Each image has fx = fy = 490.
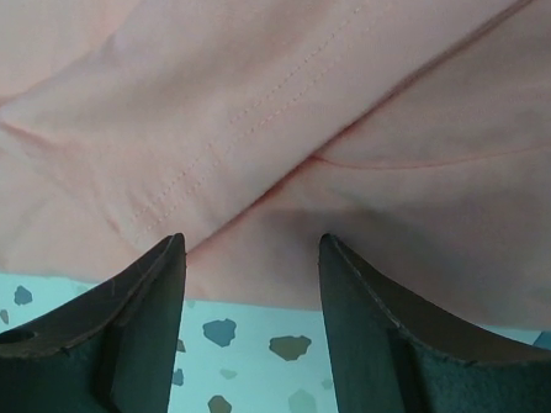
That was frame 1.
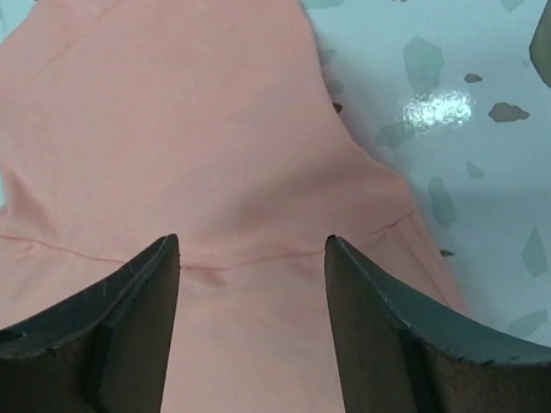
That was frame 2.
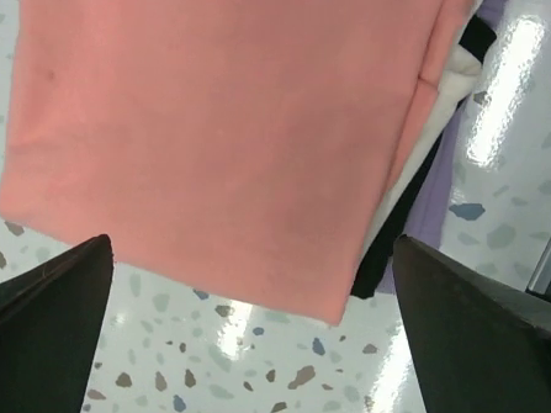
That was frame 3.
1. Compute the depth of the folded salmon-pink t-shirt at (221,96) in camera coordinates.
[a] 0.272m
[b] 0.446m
[a] 0.272m
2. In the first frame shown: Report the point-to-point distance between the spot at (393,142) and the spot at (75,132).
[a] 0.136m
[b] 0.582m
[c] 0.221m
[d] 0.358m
[a] 0.136m
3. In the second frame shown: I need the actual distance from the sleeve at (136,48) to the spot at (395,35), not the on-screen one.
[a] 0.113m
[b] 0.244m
[a] 0.113m
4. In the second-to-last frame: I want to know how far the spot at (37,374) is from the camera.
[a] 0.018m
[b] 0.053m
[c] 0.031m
[b] 0.053m
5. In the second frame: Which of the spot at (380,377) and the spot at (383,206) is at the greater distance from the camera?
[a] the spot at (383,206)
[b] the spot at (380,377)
[a] the spot at (383,206)
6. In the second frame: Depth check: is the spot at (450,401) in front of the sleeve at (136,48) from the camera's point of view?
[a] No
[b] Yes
[b] Yes
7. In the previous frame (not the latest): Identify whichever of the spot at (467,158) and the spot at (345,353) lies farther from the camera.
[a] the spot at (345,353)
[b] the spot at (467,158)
[b] the spot at (467,158)
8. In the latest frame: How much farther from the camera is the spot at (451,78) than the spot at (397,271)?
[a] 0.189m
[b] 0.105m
[b] 0.105m
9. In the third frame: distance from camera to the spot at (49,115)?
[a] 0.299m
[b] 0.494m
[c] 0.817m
[a] 0.299m
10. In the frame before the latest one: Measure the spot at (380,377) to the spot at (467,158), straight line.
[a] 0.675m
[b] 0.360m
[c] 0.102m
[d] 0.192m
[c] 0.102m
